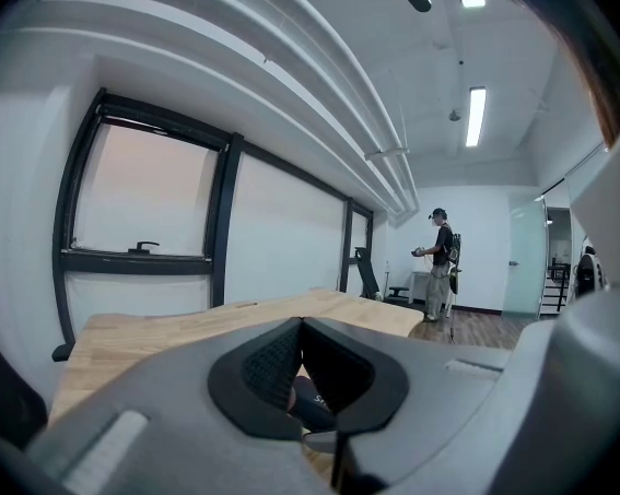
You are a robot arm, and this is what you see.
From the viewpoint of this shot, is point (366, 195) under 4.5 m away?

Yep

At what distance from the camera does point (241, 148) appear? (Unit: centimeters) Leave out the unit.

96.4

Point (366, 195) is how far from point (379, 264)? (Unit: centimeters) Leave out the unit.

135.9

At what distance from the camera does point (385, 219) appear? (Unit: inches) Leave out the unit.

111.9

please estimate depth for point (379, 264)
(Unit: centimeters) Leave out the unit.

286.6

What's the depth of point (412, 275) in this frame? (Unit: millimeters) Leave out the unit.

2977

